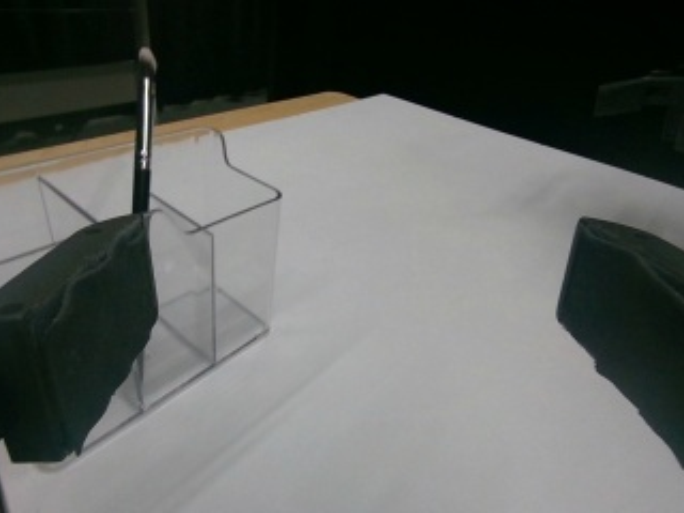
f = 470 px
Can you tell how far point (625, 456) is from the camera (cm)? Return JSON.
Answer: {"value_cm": 22.8}
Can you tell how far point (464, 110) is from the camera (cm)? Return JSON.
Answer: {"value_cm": 106.0}
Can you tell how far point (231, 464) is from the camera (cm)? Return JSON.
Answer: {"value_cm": 19.3}
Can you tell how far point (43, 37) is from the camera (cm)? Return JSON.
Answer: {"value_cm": 158.9}
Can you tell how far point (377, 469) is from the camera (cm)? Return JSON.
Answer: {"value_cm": 20.2}
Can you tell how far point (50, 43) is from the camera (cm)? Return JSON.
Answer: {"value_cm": 161.4}
